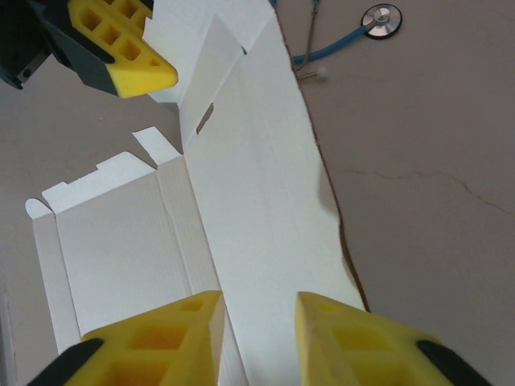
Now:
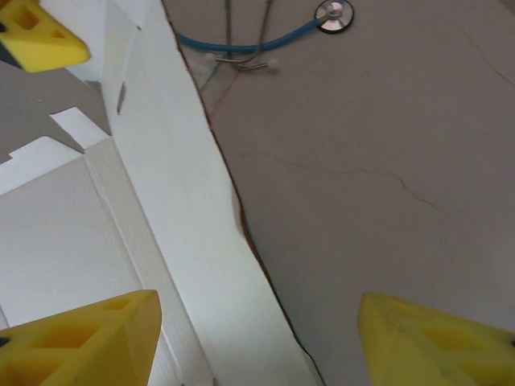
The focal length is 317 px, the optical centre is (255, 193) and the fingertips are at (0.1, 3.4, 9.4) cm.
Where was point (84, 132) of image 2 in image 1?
[159, 149]
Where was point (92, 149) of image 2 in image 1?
[164, 166]
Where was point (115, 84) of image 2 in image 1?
[199, 105]
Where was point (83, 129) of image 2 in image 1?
[158, 147]
